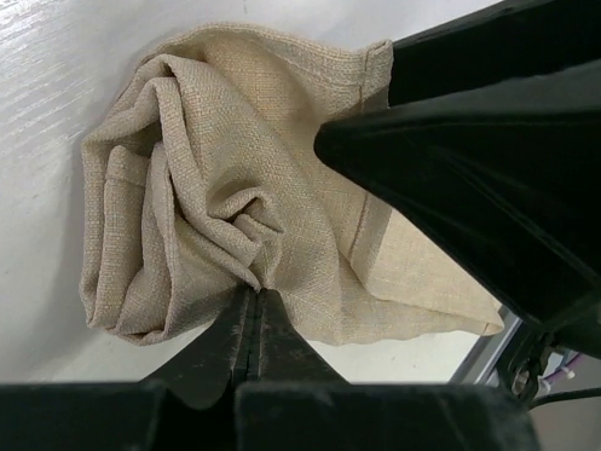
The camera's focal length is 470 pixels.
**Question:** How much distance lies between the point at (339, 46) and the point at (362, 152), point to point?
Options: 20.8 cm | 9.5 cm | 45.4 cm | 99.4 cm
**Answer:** 9.5 cm

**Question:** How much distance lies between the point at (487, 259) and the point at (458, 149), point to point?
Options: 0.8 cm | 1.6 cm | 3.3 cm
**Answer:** 3.3 cm

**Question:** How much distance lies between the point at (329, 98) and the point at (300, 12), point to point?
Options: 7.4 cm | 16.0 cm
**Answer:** 7.4 cm

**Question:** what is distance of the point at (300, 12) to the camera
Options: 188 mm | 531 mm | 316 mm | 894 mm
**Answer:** 188 mm

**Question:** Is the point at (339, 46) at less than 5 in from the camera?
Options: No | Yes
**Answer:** No

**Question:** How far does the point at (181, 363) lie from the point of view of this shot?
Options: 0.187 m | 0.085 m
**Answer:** 0.085 m

